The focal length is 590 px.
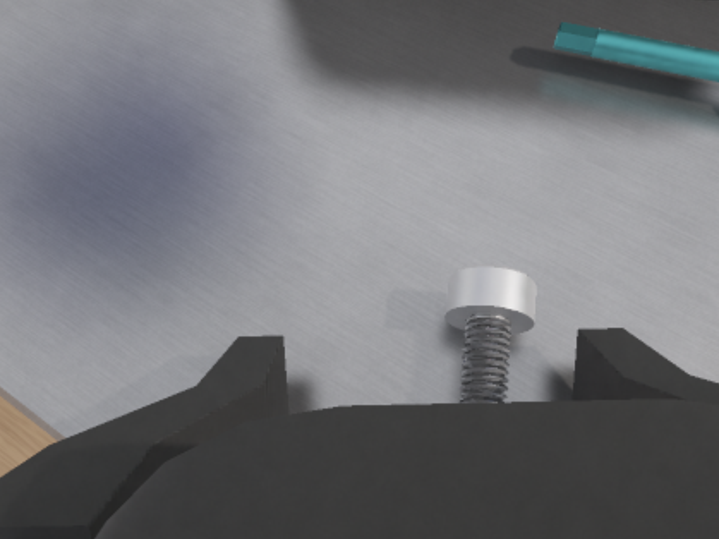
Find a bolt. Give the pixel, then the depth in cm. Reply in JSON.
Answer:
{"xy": [488, 321], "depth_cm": 12.2}

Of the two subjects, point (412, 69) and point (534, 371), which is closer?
point (534, 371)

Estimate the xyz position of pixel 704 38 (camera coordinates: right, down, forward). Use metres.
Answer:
(0.096, -0.064, 0.163)

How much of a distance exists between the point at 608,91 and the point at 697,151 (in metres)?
0.028

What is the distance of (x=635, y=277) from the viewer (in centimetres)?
13.7

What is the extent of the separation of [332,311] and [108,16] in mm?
120

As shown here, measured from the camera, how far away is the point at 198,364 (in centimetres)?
13.7

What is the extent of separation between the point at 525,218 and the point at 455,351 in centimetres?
3.9

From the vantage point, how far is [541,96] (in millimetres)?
160

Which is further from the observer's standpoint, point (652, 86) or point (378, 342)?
point (652, 86)

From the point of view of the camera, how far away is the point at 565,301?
13.6cm

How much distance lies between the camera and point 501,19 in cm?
17.2

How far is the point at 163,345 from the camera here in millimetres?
140

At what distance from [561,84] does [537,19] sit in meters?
0.024

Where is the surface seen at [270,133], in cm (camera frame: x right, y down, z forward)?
(-2.4, -3.7, 16.2)

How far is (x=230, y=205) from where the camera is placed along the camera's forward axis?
6.07 inches

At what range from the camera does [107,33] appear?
182 millimetres
